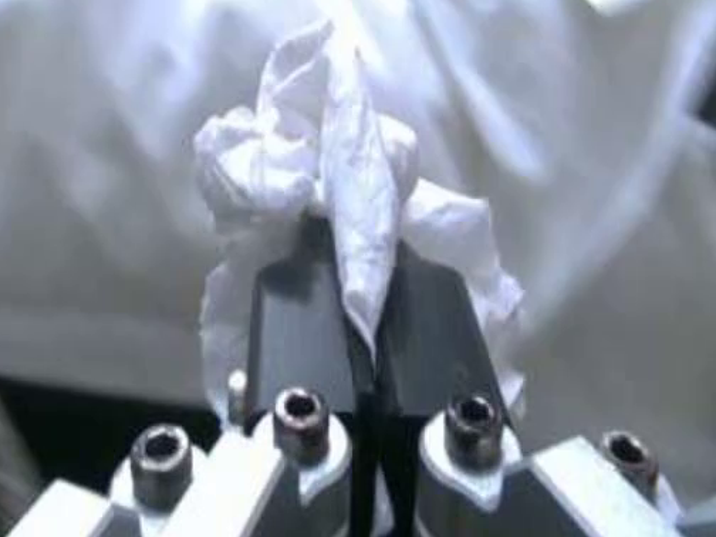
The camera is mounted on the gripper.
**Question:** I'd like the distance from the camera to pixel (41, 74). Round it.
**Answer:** It's about 29 cm away.

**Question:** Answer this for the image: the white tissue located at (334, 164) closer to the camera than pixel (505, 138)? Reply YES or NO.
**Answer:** YES

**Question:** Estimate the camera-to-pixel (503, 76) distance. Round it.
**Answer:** It's roughly 37 cm from the lens.

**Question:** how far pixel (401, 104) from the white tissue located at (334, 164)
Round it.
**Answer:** Just about 26 cm.

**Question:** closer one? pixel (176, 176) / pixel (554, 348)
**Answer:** The nearer one is pixel (176, 176).

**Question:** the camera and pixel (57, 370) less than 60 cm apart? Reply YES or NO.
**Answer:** YES

